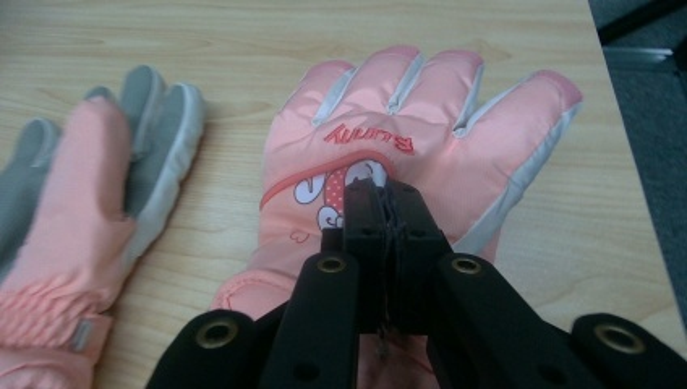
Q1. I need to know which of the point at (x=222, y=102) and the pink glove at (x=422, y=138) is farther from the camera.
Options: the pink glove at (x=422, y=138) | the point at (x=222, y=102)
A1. the point at (x=222, y=102)

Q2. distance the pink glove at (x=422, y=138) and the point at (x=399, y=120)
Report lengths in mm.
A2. 15 mm

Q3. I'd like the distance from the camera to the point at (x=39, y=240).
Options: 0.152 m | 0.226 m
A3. 0.152 m

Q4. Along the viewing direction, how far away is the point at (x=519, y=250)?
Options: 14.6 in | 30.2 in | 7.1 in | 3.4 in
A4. 7.1 in

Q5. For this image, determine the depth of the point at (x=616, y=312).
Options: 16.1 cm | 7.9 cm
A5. 16.1 cm

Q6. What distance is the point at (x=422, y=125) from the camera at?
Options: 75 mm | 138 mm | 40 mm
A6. 138 mm

